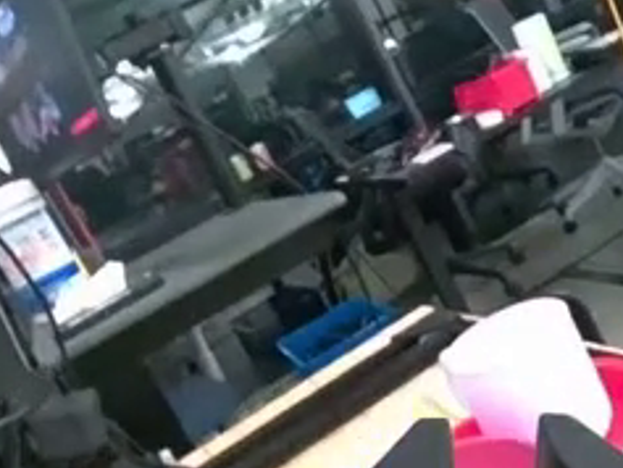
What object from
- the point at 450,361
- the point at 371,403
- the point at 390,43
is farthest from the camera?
the point at 390,43

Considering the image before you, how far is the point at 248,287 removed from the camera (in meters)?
1.181

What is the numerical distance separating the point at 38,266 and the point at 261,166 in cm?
239.0

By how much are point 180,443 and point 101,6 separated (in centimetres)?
329.6

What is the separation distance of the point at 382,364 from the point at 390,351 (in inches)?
1.06

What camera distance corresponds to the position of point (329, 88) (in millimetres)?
4263

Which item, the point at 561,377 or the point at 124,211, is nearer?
the point at 561,377

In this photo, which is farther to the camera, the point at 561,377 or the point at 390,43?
the point at 390,43

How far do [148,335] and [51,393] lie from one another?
50.9cm

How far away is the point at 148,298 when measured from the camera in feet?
3.804

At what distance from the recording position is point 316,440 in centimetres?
79.6

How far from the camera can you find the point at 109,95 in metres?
1.185

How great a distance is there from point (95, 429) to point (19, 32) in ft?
2.788

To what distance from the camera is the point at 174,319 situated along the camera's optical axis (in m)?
1.149

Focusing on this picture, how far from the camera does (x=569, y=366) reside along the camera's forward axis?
50.6cm

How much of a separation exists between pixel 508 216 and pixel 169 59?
295.6 centimetres

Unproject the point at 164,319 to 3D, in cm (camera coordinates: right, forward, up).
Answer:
(-18.8, 113.3, -11.3)

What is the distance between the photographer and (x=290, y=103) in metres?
4.234

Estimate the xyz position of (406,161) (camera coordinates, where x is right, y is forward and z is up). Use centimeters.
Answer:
(30.7, 271.6, 22.5)

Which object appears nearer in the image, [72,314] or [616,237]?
[72,314]

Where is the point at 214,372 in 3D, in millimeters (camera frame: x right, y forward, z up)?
(-376, 3417, -553)

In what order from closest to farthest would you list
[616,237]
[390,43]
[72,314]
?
[72,314] → [616,237] → [390,43]

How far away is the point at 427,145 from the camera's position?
2699mm
